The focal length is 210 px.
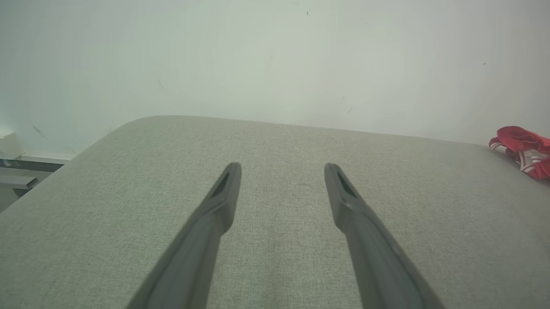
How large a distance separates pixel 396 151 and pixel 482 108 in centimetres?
55.8

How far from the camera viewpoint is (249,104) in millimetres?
653

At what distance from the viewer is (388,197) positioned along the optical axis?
0.279 meters

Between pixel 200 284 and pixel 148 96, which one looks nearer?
pixel 200 284

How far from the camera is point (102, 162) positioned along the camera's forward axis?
31.1 cm

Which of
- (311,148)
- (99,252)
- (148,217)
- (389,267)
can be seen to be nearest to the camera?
(389,267)

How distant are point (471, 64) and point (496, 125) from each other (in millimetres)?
277

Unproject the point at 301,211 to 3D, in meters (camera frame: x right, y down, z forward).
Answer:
(0.030, 0.077, 0.246)

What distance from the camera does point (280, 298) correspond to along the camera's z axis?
0.174 meters

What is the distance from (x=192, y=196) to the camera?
10.03 inches

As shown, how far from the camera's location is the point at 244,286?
7.04 inches

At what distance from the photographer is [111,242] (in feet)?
0.650

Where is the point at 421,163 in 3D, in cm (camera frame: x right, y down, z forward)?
(26.3, 3.2, 37.2)

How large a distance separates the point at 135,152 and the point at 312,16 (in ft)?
1.733

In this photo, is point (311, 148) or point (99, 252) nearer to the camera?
point (99, 252)

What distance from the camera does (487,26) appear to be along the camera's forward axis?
562 mm

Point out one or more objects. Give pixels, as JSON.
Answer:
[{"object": "pale ledge", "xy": [8, 146]}, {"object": "garment", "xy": [524, 149]}]

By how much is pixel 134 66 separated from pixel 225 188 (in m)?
0.689
